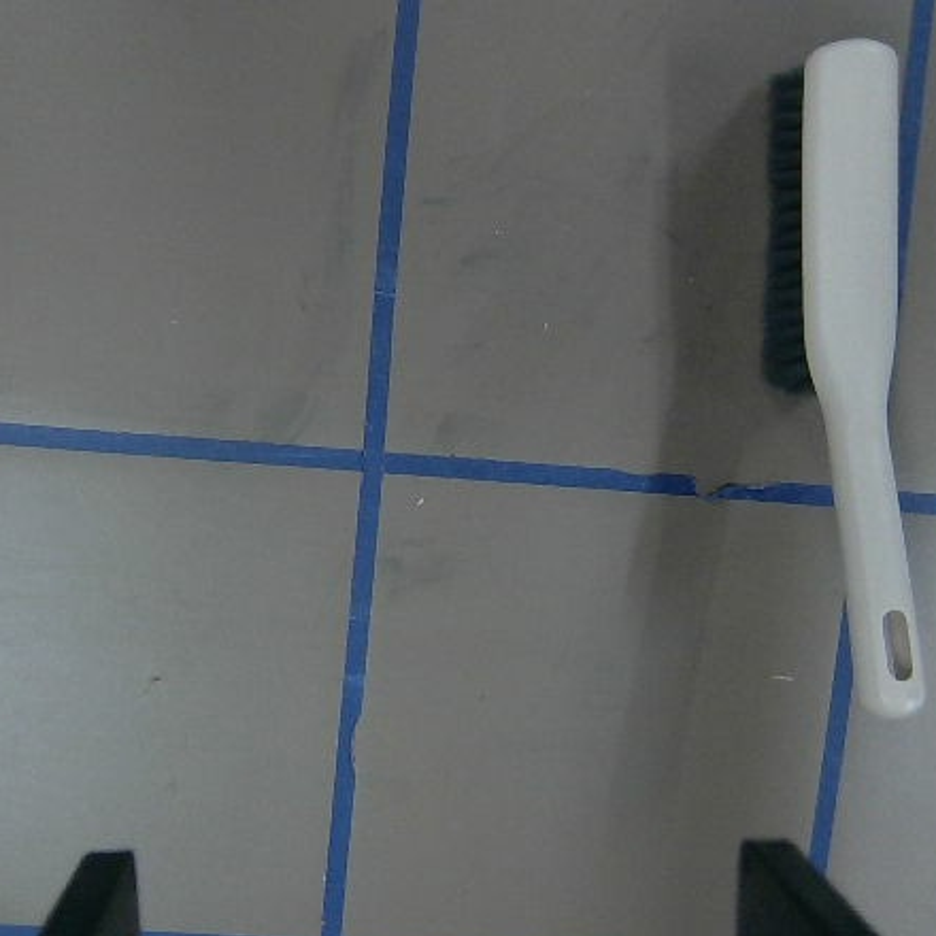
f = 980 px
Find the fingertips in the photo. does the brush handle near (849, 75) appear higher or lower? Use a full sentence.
The brush handle near (849, 75) is higher in the photo.
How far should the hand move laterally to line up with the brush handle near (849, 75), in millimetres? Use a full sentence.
Lining my fingers up with the brush handle near (849, 75) takes a sideways move of 187 millimetres to the right.
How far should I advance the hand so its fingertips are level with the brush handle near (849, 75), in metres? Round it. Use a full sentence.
The approach depth from the fingertips to the brush handle near (849, 75) is about 0.26 metres.
